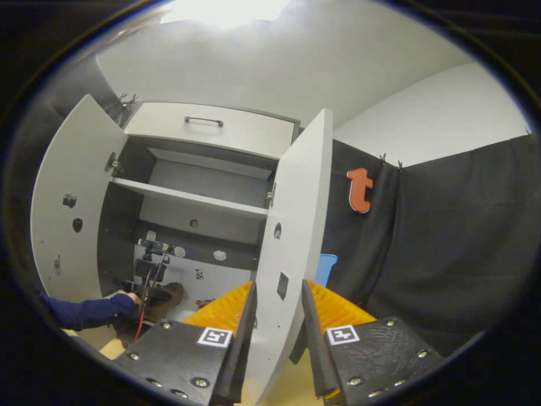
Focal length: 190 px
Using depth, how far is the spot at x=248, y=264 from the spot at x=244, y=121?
578 millimetres.
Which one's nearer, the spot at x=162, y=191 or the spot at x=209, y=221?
The spot at x=162, y=191.
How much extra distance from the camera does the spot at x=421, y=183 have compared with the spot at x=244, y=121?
335 millimetres.
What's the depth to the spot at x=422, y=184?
798 millimetres.
